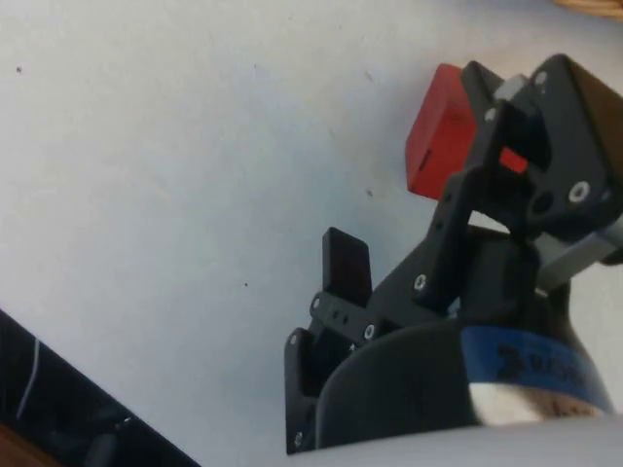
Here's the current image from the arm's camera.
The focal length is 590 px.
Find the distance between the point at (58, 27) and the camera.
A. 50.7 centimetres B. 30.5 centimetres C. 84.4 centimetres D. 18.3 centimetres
B. 30.5 centimetres
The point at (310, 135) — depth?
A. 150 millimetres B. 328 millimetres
B. 328 millimetres
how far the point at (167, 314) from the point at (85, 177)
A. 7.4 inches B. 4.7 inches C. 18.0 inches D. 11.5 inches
B. 4.7 inches
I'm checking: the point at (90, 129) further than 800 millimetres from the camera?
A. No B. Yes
A. No
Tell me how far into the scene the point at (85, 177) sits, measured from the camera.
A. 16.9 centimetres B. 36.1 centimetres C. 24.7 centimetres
B. 36.1 centimetres
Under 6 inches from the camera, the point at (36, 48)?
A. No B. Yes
A. No
